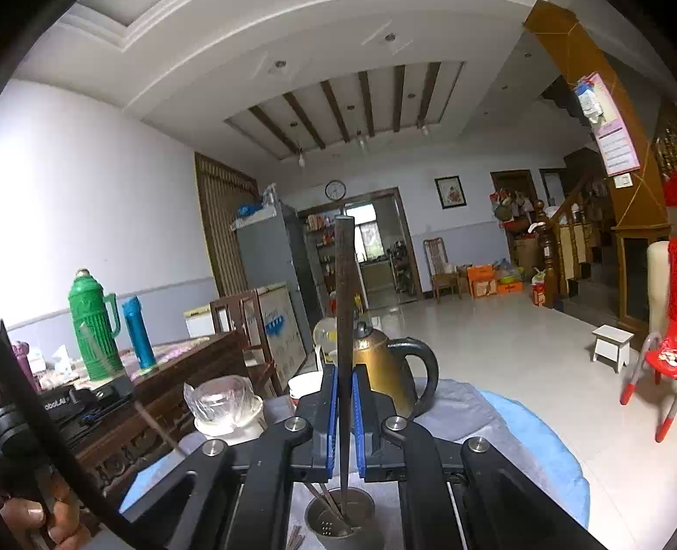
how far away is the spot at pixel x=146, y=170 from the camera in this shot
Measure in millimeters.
1697 mm or so.
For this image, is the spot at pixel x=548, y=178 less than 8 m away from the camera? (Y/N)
Y
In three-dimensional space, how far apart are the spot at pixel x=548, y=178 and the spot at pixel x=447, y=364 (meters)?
I'd say 4.774 m.
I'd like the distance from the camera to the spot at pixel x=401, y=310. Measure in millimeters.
It's 4148 mm away.
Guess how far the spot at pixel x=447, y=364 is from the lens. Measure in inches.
The spot at pixel x=447, y=364 sits about 75.3 in away.
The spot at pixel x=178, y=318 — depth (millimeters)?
1853 mm.
